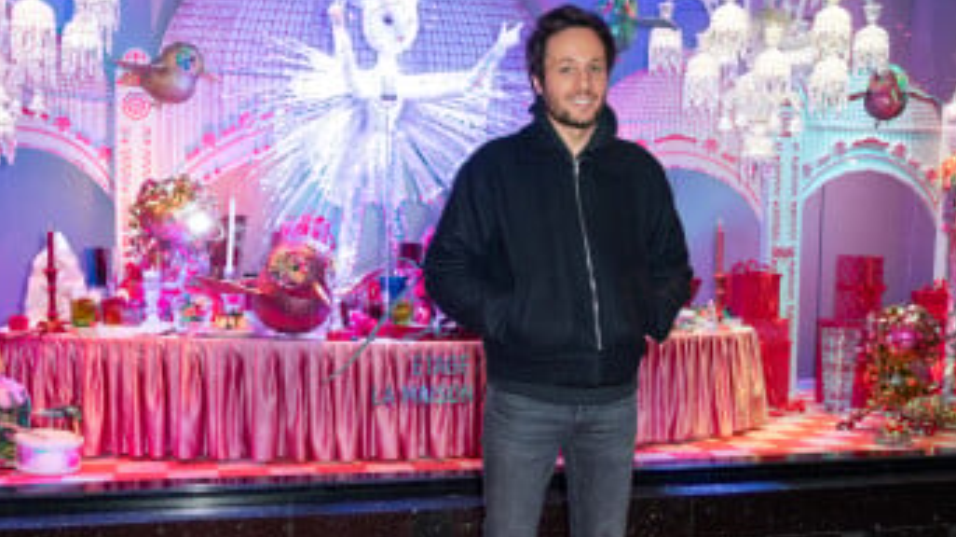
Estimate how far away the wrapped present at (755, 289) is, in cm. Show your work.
Endpoints: (753, 261), (753, 325)
Actual size ≈ 32.8 cm
Size in the image = 325 - 261 = 64 px
Focal length ≈ 990 px
Depth = focal length · actual size / size in the image = 990 · 32.8 / 64 = 507.4 cm
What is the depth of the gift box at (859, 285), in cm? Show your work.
Endpoints: (859, 254), (859, 324)
Actual size ≈ 32.7 cm
Size in the image = 324 - 254 = 70 px
Depth = focal length · actual size / size in the image = 990 · 32.7 / 70 = 462.5 cm
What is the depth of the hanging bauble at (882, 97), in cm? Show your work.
Endpoints: (886, 66), (886, 122)
Actual size ≈ 27.2 cm
Size in the image = 122 - 66 = 56 px
Depth = focal length · actual size / size in the image = 990 · 27.2 / 56 = 480.9 cm
